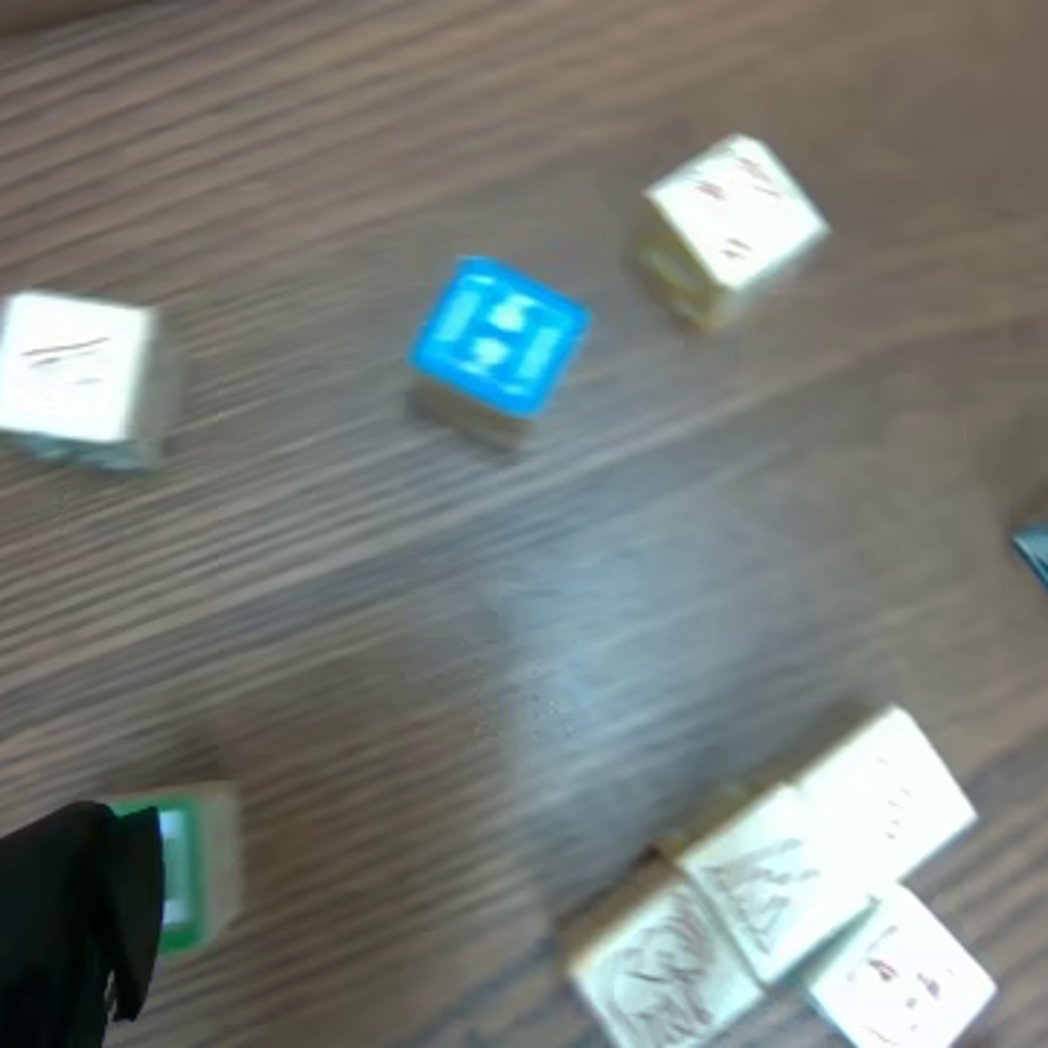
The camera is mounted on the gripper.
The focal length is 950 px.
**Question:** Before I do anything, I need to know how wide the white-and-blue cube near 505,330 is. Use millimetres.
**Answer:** Something like 31mm.

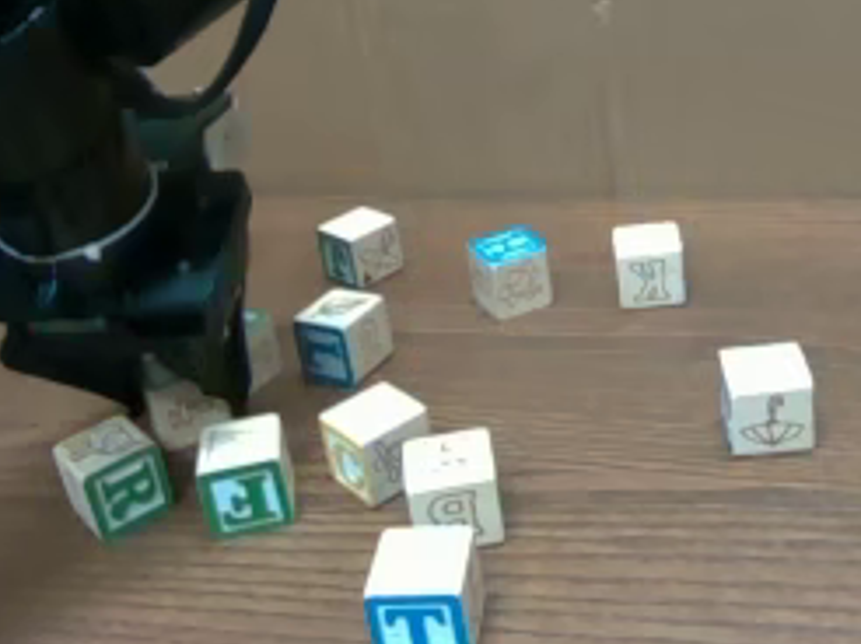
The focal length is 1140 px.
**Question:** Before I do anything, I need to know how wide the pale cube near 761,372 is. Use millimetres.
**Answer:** Something like 32mm.

